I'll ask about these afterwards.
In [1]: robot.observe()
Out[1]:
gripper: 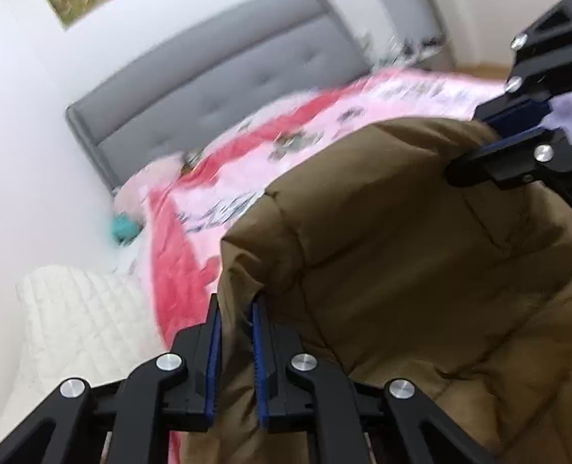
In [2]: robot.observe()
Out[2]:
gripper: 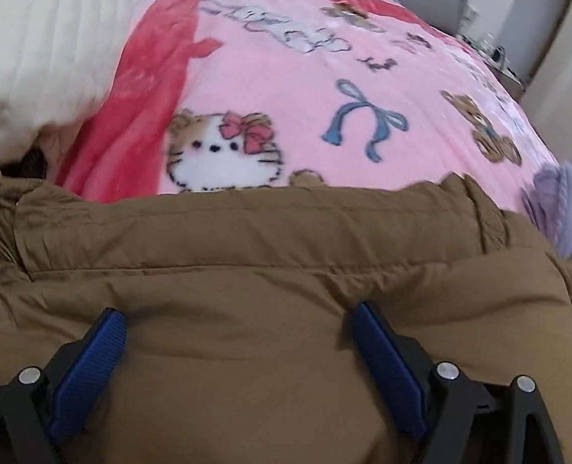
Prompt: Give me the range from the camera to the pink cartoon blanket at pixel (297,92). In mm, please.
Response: 398 mm.

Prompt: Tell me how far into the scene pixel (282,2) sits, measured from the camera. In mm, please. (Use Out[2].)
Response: 674 mm.

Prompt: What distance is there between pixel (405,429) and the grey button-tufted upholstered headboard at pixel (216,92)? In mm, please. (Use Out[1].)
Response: 1524 mm.

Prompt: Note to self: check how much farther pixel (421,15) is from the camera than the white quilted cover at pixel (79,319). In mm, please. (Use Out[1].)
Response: 1925 mm.

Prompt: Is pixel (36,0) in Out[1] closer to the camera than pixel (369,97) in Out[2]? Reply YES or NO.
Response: NO.

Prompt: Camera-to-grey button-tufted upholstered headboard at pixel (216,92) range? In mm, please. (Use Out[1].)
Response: 1358 mm.

